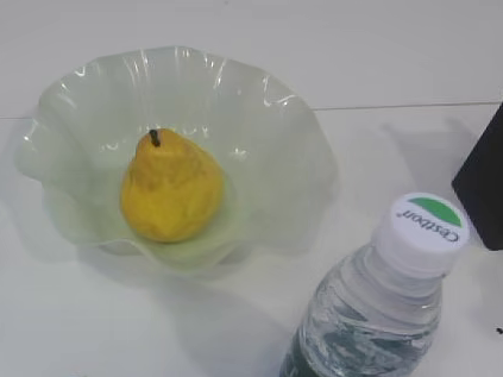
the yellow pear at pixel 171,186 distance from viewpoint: 38 cm
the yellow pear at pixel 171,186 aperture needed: 7 cm
